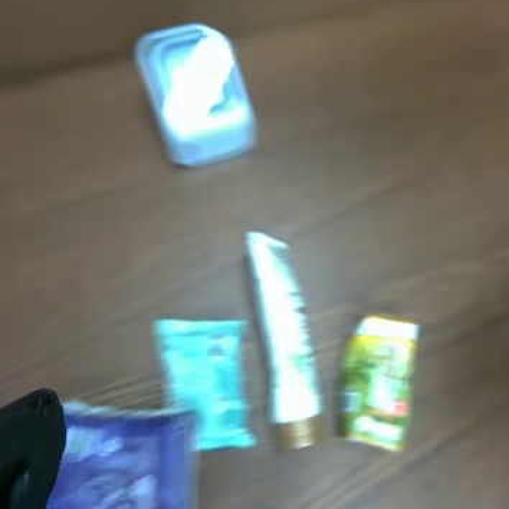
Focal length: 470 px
L/R offset from the gripper to the packet at <199, 344>: 102 mm to the left
jaw tips to the packet at <199, 344> forward along the gripper's axis: 308 mm
